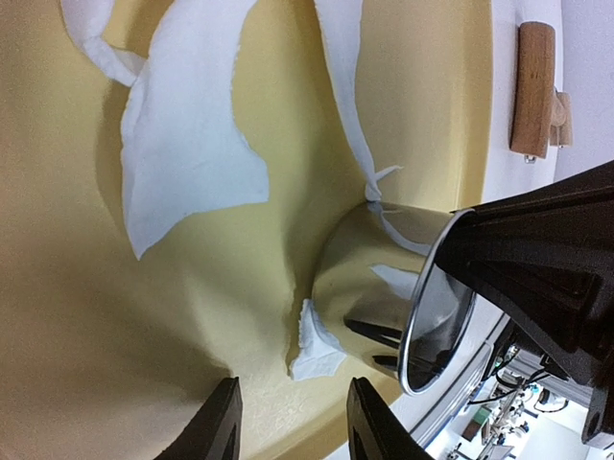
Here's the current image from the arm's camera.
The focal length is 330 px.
which nearer the board at (78, 335) or the cutter at (369, 288): The board.
the spot at (202, 280) depth estimate: 77 millimeters.
the spot at (449, 337) distance from the board at (78, 335): 117 millimeters.
the spot at (507, 303) depth: 94 millimeters.
extra camera distance the spot at (413, 115) compared to the spot at (334, 299): 20 millimeters.
distance the spot at (425, 246) to the cutter at (369, 288): 18 millimeters.
